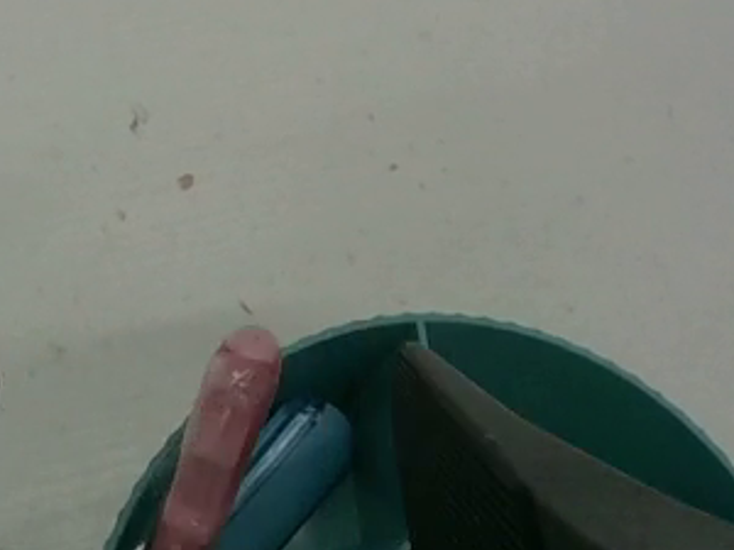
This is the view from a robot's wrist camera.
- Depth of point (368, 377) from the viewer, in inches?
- 8.2 in
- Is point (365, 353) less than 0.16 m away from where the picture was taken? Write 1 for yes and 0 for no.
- 0
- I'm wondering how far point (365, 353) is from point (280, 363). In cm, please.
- 2.1 cm
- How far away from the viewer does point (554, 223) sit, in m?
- 0.335 m
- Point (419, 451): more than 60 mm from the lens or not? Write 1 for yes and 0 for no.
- 1
